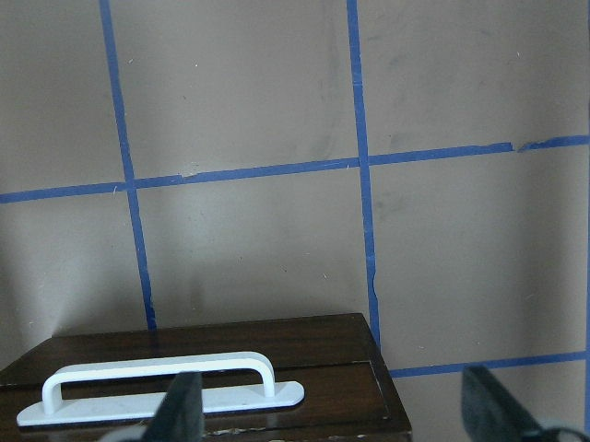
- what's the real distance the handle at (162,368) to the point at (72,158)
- 10.1 in
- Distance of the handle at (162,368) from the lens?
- 12.2 in
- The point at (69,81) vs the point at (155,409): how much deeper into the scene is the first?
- 4.8 in
